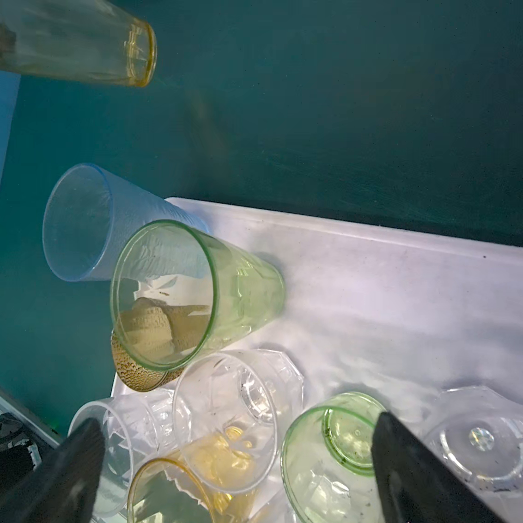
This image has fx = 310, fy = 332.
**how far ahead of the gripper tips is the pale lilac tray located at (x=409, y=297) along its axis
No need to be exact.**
about 5 inches

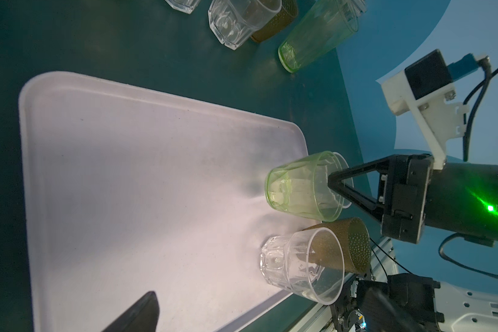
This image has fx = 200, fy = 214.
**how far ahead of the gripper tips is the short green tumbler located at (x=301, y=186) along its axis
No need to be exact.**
about 6 inches

